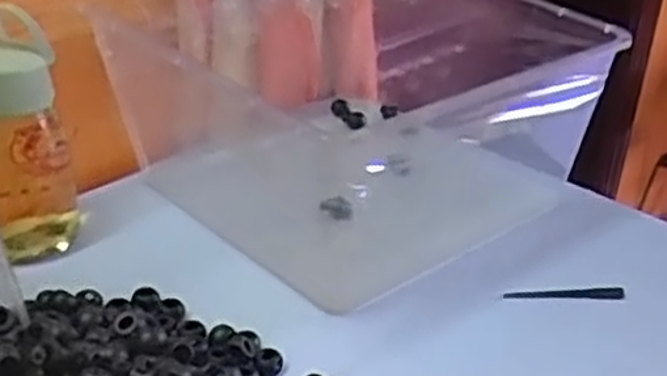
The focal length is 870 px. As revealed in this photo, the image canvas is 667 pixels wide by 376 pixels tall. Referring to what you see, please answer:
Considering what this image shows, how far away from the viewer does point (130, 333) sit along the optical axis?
514mm

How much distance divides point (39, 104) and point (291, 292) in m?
0.208

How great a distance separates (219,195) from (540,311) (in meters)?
0.281

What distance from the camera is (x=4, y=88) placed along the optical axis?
596 millimetres

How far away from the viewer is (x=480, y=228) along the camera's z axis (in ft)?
2.285

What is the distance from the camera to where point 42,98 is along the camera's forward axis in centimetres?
61.8

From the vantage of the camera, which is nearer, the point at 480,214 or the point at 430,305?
the point at 430,305

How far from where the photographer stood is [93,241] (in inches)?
26.38

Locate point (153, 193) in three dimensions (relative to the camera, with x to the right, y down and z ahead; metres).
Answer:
(-0.140, 0.005, 0.721)

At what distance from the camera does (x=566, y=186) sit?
2.358 ft

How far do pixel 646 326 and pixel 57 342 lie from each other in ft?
1.244

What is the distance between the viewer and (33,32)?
2.028 feet

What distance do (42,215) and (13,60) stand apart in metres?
0.126

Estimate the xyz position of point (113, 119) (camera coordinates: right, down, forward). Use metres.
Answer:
(-0.172, -0.053, 0.728)

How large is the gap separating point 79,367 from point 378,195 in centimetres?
28.9

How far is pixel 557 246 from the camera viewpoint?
25.09 inches

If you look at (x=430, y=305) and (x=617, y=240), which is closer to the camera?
(x=430, y=305)

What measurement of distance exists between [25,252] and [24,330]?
0.170 meters

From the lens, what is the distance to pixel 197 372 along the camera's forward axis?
489 mm

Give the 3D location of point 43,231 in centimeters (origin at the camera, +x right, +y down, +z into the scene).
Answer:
(-21.0, 3.3, 67.6)
